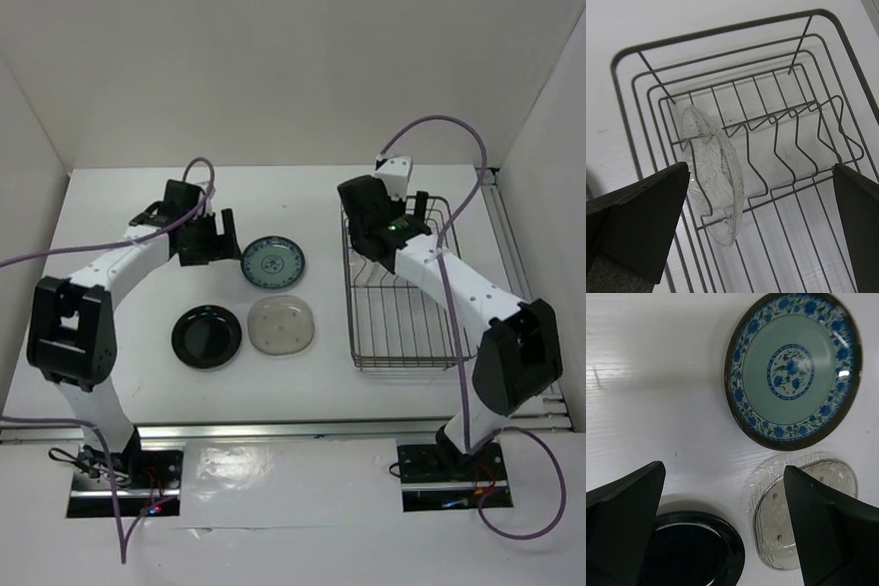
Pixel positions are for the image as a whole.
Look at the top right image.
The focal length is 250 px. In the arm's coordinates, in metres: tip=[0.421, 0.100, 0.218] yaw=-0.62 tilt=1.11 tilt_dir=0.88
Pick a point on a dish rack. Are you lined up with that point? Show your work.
Dish rack: pixel (750, 26)
Where the gripper would land if lowered straight down: (746, 185)
Error right in the picture ≈ -0.004 m
Error up in the picture ≈ 0.163 m
Picture right, in the arm's axes = (cos(yaw), sin(yaw)) = (cos(-0.62), sin(-0.62)) = (0.814, -0.581)
Picture up, in the arm's axes = (-sin(yaw), cos(yaw)) = (0.581, 0.814)
Move = error right × picture right + error up × picture up = -0.004 × (0.814, -0.581) + 0.163 × (0.581, 0.814) = (0.091, 0.135) m
Target = tip + move = (0.421, 0.100) + (0.091, 0.135) = (0.512, 0.235) m
Length of the move = √(0.091² + 0.135²) = 0.163 m
Lined up (within 0.02 m)? 0.163 ≥ 0.02, so no
